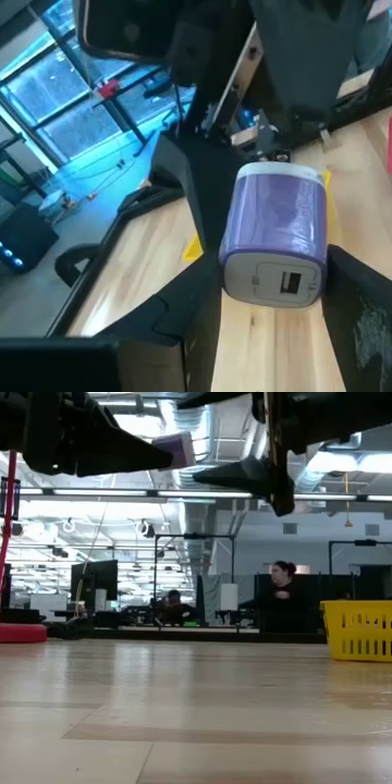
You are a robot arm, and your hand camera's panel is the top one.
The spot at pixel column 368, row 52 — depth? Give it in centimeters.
110.7 centimeters
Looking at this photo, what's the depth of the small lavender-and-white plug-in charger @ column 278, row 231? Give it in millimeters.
88 millimeters
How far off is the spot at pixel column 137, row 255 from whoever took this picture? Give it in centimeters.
58.7 centimeters
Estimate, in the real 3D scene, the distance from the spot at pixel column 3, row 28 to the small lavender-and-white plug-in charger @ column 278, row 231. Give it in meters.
5.256 meters
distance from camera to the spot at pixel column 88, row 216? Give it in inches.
148.9 inches
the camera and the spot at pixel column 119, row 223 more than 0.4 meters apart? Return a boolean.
true
